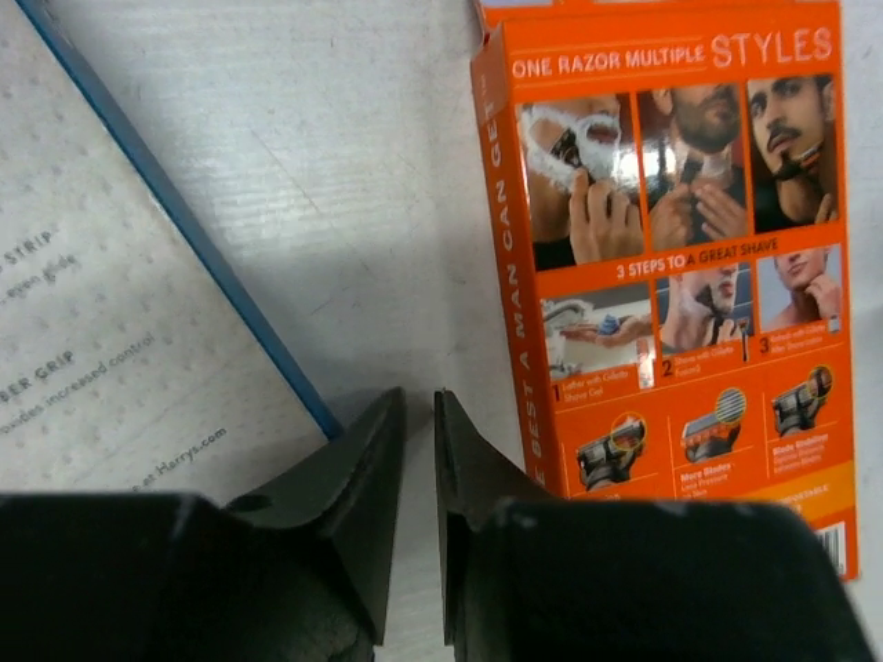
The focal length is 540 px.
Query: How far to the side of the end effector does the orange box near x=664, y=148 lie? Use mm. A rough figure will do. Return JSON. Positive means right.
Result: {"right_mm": 61}
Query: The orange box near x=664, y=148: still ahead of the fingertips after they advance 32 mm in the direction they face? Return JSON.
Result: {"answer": true}
